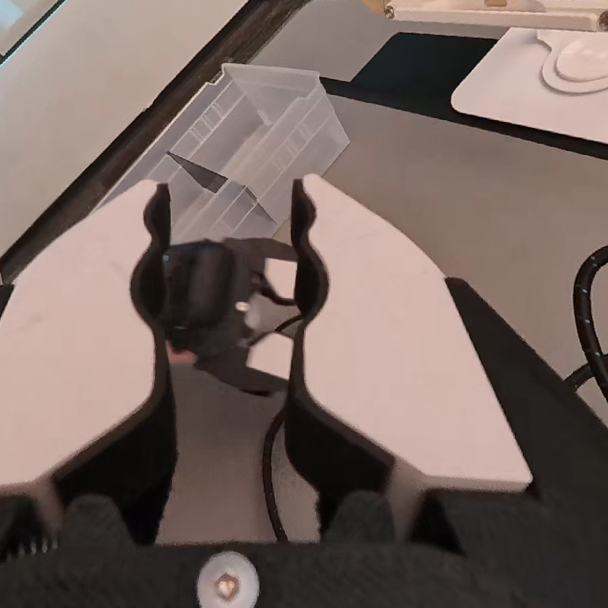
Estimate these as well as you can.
Prompt: Looking at this photo, what's the depth of pixel <459, 391>?
A) 0.080 m
B) 0.272 m
C) 0.501 m
D) 0.148 m
Response: A

Prompt: Depth check: which is nearer the camera, pixel <456, 554> or pixel <220, 8>?
A) pixel <456, 554>
B) pixel <220, 8>
Response: A

Prompt: Does pixel <417, 491> lie farther from the camera than pixel <138, 119>?
A) Yes
B) No
Response: B

Prompt: Out of pixel <547, 490> and pixel <347, 91>, which one is the farther away?
A) pixel <347, 91>
B) pixel <547, 490>
Response: A

Prompt: Between pixel <220, 8> and pixel <138, 119>, how far is it?
A) 0.818 m
B) 0.459 m
C) 0.257 m
D) 1.458 m
Response: A

